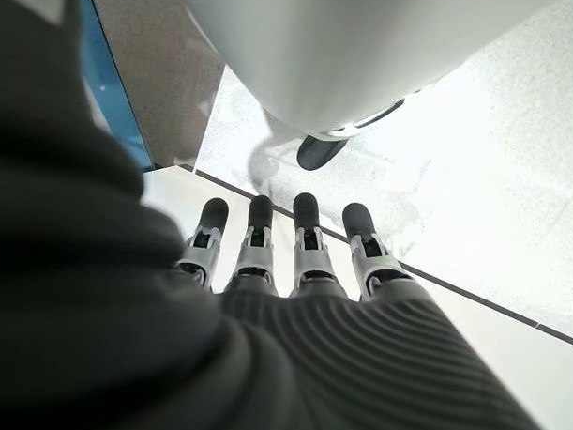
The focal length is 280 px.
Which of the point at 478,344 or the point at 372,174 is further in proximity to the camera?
the point at 372,174

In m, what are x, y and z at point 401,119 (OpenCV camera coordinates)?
(0.220, -0.184, 0.557)

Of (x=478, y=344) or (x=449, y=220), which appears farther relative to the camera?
(x=449, y=220)

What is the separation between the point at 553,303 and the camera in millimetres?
606

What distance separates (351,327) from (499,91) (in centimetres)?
62.0

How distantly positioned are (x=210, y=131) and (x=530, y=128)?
0.616 m

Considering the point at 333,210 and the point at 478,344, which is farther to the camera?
the point at 333,210

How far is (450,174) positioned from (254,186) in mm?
400

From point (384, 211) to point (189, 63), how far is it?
520 mm

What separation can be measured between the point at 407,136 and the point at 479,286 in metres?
0.352

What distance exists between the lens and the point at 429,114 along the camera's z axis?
0.546 meters

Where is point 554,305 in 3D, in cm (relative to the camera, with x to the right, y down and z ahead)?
(54.6, 18.5, 60.7)

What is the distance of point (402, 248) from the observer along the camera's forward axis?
63.1 centimetres

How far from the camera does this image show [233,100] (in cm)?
59.9

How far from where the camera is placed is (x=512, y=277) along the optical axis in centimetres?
60.4

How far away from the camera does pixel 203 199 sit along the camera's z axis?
48.2 cm

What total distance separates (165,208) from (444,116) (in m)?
0.523

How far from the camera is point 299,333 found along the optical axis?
6.7 centimetres

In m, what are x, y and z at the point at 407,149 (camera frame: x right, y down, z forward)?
(0.236, -0.129, 0.571)

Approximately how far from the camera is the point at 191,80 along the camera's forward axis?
0.581 meters

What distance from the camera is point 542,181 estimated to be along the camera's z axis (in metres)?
0.546
